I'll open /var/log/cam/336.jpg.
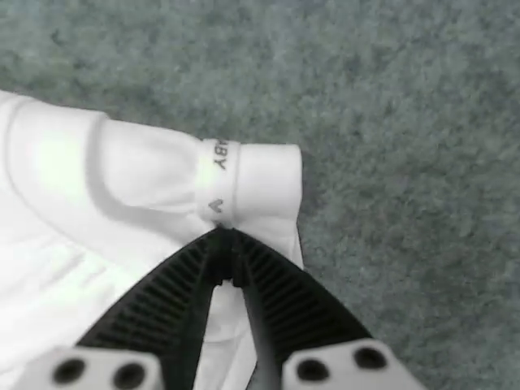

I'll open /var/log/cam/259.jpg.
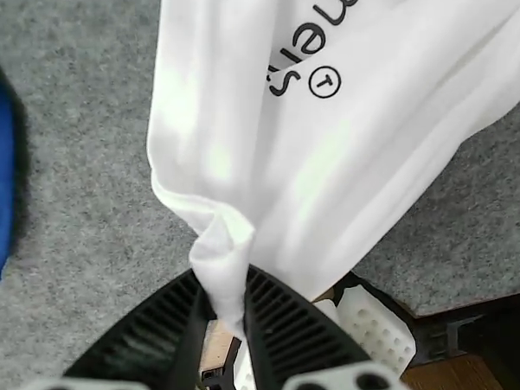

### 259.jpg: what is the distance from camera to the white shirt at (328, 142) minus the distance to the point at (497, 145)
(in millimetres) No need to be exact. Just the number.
-40

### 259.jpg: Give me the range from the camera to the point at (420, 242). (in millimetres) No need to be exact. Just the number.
221

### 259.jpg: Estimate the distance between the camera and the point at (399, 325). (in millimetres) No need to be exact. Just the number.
233

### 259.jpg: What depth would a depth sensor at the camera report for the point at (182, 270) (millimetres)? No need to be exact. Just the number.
214

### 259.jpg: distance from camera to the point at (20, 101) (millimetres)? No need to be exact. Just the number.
163

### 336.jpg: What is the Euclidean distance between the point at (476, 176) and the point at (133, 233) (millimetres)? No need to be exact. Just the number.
110

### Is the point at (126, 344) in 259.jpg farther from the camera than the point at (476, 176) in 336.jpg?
No

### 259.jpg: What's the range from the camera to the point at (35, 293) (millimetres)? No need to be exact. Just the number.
216

